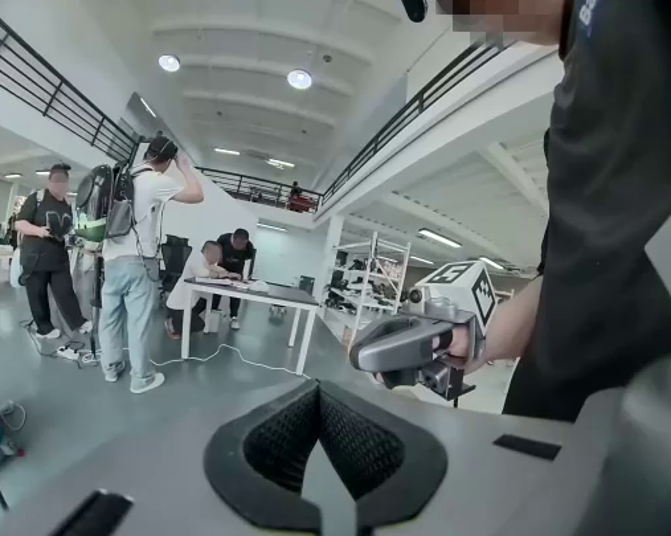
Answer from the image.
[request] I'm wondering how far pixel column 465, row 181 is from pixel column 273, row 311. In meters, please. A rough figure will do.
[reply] 3.9 m.
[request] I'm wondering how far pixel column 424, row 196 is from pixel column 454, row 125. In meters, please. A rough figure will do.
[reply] 2.0 m.
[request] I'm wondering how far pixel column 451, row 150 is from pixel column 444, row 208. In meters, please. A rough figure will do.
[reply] 2.1 m.
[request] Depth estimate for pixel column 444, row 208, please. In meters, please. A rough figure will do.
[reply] 3.5 m.
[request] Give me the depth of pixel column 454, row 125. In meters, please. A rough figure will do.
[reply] 1.4 m.
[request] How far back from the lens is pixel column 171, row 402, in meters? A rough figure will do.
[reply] 0.9 m.
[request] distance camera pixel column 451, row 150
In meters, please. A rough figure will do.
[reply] 1.6 m.
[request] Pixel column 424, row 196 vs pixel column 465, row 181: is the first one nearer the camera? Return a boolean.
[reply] False
